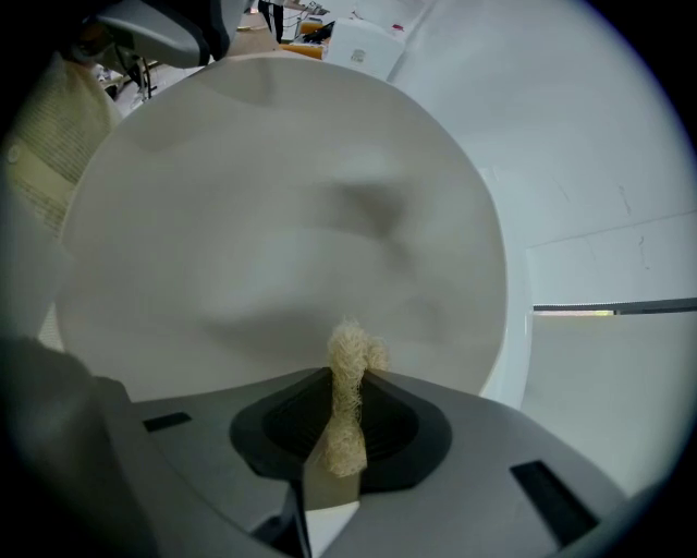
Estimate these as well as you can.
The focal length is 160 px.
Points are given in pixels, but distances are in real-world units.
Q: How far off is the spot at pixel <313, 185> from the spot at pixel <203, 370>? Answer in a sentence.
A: It's about 200 millimeters.
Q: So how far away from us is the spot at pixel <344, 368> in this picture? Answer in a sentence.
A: I'd estimate 99 millimeters.
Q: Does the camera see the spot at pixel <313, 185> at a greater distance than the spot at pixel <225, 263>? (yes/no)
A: Yes.
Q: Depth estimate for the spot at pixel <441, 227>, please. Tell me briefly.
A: Depth: 134 millimeters.
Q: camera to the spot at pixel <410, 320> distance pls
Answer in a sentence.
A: I'd estimate 139 millimeters.
